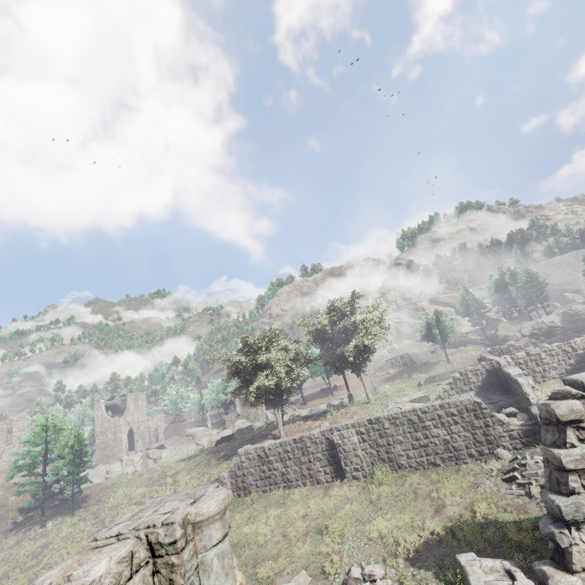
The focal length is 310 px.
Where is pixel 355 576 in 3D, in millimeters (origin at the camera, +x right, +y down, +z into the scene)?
(2051, 9244, 9650)

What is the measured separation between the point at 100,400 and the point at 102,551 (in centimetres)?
6362

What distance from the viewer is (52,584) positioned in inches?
117

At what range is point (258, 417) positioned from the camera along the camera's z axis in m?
51.2

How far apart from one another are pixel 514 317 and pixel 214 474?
75210 millimetres

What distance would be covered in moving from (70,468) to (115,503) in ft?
19.7

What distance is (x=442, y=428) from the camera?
15.6 meters

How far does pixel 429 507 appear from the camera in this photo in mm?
12707

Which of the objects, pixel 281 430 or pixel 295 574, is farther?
pixel 281 430

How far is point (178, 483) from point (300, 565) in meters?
19.7

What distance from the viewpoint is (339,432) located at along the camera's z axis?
58.3ft

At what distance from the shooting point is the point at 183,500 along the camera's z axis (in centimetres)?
459

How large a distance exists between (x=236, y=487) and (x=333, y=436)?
821 centimetres

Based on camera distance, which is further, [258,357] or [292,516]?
[258,357]

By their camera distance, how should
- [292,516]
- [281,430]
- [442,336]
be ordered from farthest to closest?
[442,336]
[281,430]
[292,516]

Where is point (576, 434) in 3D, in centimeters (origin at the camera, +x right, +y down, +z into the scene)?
(683, 344, 715)

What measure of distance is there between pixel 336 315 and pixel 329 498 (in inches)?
677

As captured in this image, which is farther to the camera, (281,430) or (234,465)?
(281,430)

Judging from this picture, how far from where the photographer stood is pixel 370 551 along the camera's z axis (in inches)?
448

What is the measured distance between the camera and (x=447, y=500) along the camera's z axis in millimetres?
12731

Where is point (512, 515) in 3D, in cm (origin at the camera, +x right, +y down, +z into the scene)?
(801, 817, 1080)

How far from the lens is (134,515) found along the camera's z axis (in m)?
4.49

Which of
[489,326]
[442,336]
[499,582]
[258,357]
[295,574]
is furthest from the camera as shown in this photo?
[489,326]
